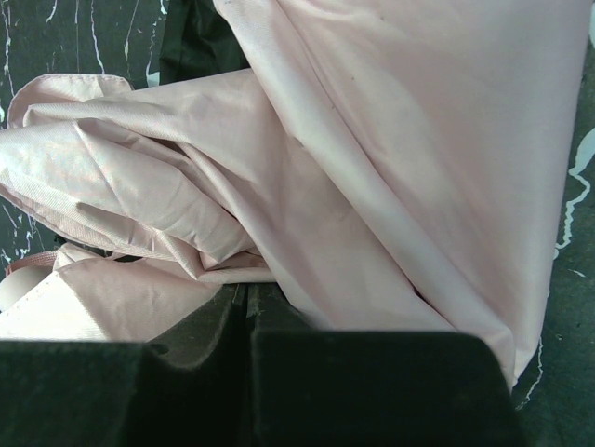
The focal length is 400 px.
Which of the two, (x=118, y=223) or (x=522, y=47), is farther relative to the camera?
(x=118, y=223)

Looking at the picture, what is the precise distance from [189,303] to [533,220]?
0.11 meters

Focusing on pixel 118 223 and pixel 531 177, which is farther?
pixel 118 223

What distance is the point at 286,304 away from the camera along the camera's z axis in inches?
4.08

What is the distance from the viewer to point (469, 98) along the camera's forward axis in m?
0.11

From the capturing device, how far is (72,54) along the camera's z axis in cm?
18.2

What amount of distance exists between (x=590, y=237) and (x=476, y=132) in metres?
0.04

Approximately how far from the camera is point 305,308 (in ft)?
0.40

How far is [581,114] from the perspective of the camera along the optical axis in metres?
0.11

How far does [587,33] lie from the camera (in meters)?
0.10

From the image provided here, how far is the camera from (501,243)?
0.12 meters

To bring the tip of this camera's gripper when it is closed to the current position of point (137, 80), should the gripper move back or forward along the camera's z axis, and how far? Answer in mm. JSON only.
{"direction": "forward", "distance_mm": 21}

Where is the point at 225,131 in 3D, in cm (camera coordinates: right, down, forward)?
(-2.2, -2.8, 12.4)

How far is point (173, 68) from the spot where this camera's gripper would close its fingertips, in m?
0.09

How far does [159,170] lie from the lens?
122mm

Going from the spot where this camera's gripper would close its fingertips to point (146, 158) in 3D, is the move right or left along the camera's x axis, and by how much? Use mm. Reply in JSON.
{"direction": "left", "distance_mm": 29}

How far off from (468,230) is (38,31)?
21.2 centimetres

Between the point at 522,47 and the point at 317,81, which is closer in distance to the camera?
the point at 522,47

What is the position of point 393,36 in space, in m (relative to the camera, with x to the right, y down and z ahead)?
(0.027, -0.053, 0.116)

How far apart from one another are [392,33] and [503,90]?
34 millimetres

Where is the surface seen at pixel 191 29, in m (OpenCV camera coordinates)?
(-0.040, -0.073, 0.149)

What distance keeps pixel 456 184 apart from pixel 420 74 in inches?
1.30

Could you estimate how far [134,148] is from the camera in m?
0.13

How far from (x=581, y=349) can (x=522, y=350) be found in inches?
0.63

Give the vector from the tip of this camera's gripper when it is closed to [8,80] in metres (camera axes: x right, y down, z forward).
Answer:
(-0.140, -0.098, 0.062)
